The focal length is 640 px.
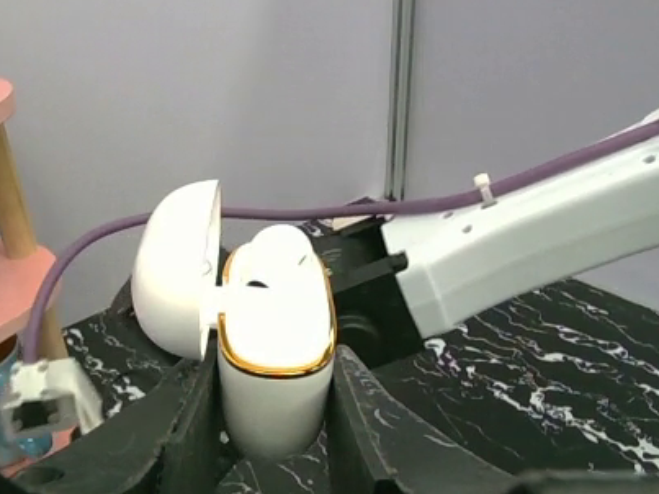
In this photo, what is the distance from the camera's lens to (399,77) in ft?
3.589

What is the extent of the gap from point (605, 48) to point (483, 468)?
2.924 ft

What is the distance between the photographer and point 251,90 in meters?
0.906

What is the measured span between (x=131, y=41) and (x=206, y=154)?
191 mm

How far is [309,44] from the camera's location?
0.953 meters

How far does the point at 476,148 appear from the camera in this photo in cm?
105.1

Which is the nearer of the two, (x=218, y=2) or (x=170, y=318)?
(x=170, y=318)

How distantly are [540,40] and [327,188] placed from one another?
0.395m

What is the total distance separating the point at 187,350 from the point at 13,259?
550 millimetres

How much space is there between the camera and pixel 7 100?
0.481m

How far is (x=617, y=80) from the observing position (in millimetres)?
858

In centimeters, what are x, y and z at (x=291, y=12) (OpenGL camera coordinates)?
(-5.5, 33.0, -90.9)

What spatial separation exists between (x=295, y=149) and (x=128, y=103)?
0.303m

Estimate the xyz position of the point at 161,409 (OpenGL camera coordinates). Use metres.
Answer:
(-0.026, -0.025, -0.096)

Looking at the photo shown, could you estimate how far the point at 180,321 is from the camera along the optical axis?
110mm

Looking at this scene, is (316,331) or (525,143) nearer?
(316,331)

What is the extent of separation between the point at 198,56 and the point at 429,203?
557 mm

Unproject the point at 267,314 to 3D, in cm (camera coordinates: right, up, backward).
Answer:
(-1.2, -1.3, -12.1)

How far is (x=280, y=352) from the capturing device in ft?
0.374

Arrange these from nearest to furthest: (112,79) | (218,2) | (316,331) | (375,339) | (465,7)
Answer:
1. (316,331)
2. (375,339)
3. (112,79)
4. (218,2)
5. (465,7)

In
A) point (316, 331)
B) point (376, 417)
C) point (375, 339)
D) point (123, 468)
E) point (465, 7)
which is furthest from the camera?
point (465, 7)

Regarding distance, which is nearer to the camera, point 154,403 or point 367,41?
point 154,403

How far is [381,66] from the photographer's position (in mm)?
1082
